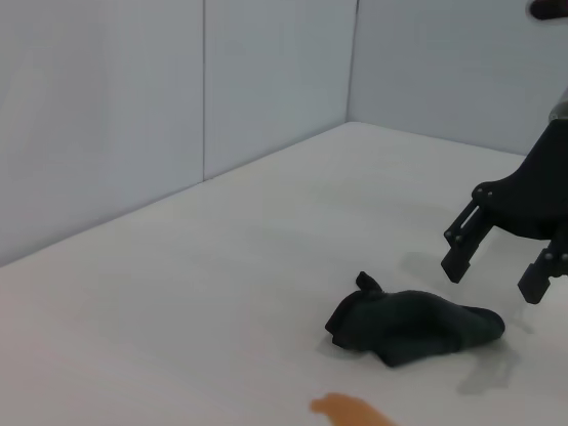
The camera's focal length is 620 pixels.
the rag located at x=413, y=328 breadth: 5.8 centimeters
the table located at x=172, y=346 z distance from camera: 46.9 centimeters
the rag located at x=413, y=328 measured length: 11.2 centimeters
